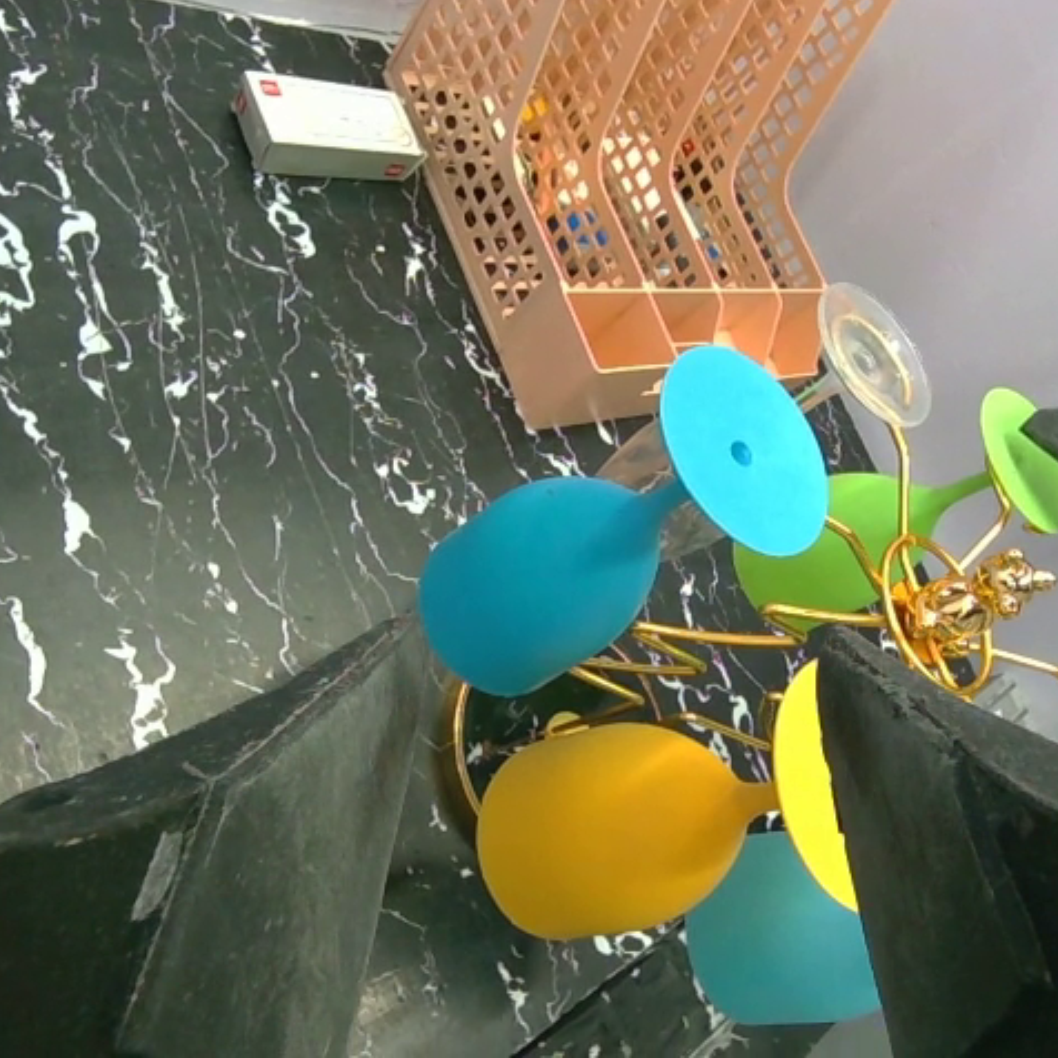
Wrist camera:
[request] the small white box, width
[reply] roughly 63mm
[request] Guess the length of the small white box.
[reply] roughly 120mm
